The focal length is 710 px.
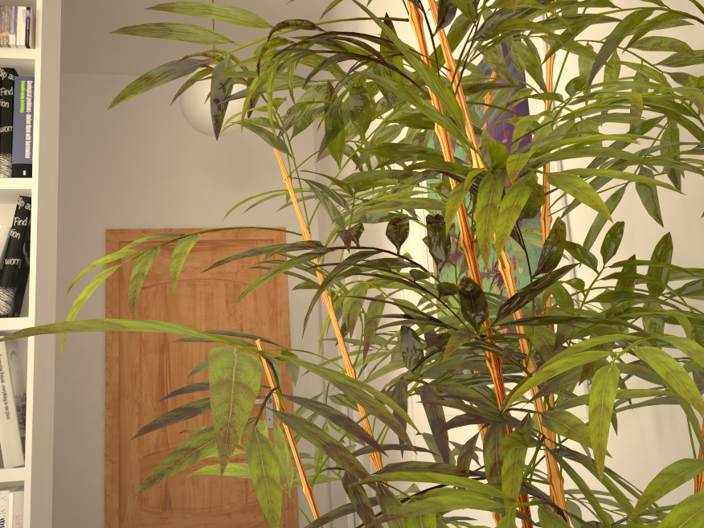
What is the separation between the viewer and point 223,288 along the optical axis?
3793 millimetres

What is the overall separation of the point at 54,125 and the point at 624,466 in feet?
5.69

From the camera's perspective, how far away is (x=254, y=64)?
76cm

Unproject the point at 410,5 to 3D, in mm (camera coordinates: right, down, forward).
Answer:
(50, -222, 611)

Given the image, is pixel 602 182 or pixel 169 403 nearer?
pixel 602 182

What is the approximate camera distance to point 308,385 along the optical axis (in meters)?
3.77

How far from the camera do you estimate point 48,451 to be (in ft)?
6.18

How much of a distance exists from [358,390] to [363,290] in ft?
0.91

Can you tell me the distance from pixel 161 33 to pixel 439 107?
0.99 feet

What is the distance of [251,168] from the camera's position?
12.9ft

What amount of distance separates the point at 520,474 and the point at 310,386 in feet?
11.1

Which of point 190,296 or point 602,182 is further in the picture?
point 190,296

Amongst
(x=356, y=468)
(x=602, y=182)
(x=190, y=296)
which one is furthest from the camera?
(x=190, y=296)

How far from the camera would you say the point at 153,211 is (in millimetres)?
3784

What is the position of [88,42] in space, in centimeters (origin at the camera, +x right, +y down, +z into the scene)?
(-130, -109, 354)

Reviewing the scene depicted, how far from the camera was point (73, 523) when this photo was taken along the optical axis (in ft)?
11.2

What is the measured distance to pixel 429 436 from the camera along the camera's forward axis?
0.73m

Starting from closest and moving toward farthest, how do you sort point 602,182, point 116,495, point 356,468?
point 356,468, point 602,182, point 116,495

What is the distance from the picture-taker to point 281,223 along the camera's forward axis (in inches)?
154

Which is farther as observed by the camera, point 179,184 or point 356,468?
point 179,184

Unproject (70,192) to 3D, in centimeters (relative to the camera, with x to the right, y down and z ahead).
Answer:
(-146, -37, 372)

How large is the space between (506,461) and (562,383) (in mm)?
82

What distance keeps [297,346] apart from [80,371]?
1.09 m
